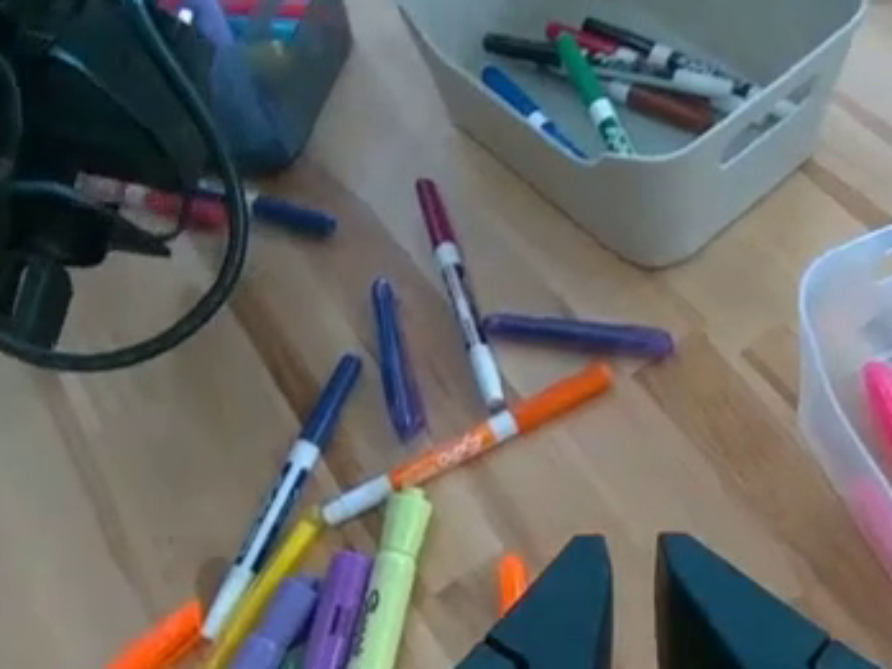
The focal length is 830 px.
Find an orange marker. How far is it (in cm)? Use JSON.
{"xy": [586, 384], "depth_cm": 36.1}
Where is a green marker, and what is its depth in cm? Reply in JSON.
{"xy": [581, 75], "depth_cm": 42.3}
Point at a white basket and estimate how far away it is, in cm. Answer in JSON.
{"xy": [762, 16], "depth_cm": 39.8}
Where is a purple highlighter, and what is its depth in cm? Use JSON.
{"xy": [336, 616], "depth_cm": 32.2}
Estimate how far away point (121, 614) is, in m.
0.348
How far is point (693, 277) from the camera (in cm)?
38.7
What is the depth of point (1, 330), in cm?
30.4
